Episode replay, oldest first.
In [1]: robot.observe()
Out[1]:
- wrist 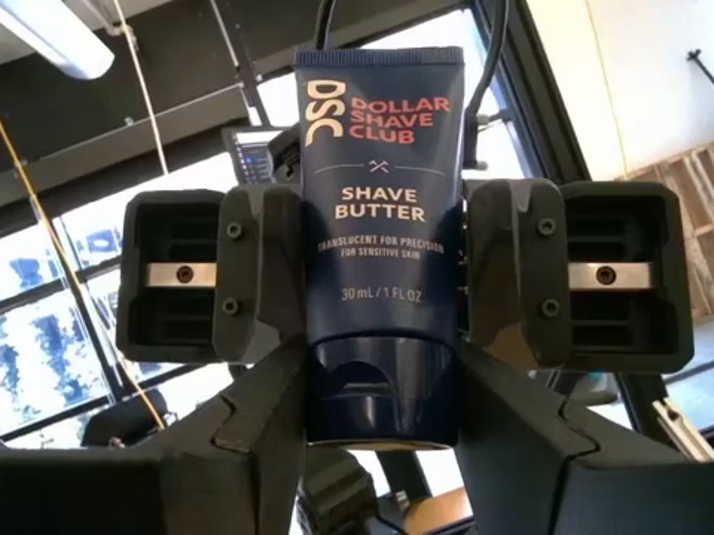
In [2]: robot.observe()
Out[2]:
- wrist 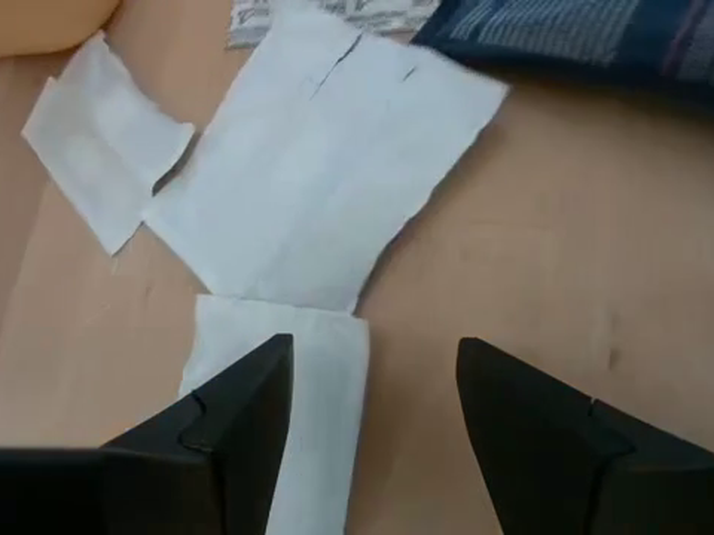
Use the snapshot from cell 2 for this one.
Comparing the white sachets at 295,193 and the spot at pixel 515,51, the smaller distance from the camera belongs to the spot at pixel 515,51.
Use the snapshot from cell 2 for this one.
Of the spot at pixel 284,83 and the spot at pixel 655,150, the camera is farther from the spot at pixel 284,83.
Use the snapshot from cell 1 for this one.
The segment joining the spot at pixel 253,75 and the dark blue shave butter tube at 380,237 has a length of 3.3 meters.
